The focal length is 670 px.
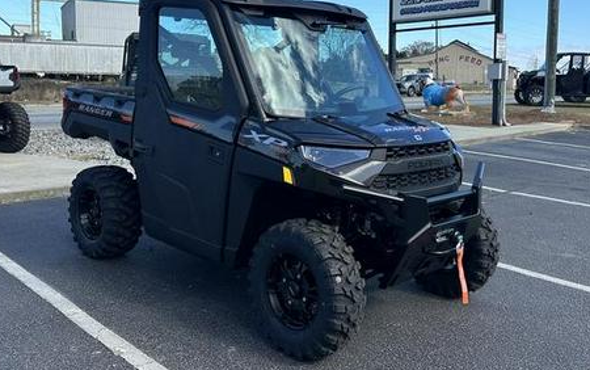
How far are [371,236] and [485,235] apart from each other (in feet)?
3.17

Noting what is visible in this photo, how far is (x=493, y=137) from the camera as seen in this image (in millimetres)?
16559

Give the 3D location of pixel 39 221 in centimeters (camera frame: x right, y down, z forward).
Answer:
(-260, 37, 685)

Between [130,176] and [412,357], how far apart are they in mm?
2725

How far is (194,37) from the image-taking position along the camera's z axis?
4.35m

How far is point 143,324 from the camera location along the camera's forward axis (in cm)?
425

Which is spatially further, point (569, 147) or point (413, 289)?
point (569, 147)

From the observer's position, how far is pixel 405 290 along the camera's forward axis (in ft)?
16.4

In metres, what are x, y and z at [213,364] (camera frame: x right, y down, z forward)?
(-0.45, 0.97, 3.73)

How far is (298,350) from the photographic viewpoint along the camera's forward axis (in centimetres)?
374

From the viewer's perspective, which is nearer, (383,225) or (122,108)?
(383,225)

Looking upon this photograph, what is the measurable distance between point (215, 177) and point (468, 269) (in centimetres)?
187

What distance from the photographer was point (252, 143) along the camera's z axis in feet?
12.8

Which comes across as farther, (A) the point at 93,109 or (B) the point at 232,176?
(A) the point at 93,109

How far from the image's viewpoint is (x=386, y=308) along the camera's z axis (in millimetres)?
4614

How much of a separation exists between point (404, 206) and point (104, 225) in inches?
102

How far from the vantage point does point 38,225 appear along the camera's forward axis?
669 centimetres

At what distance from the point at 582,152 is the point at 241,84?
1213cm

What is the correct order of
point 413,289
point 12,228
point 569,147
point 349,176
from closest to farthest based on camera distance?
point 349,176 → point 413,289 → point 12,228 → point 569,147

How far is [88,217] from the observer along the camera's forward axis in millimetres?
5679

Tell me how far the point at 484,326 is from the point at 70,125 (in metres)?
3.73

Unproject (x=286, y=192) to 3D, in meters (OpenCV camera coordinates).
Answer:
(-0.05, 0.04, 4.09)

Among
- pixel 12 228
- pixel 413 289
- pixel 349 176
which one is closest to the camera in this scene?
pixel 349 176
